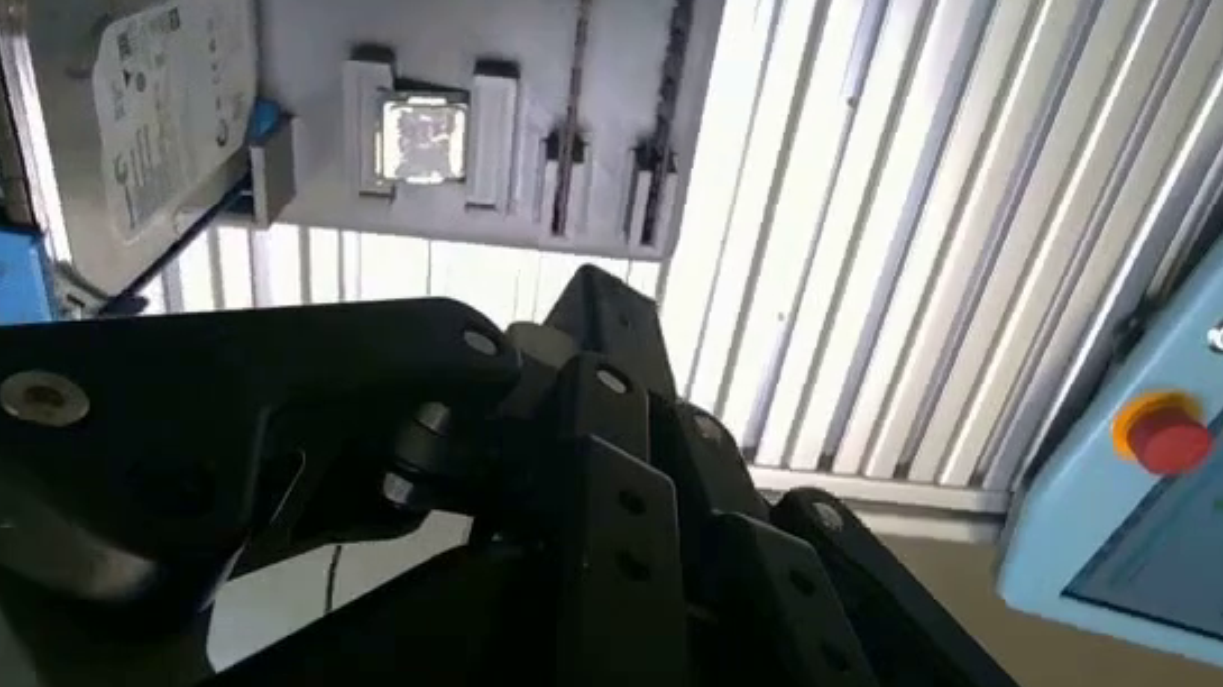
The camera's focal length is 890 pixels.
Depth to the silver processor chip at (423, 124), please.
approx. 33.9 cm
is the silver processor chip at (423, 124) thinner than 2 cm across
no
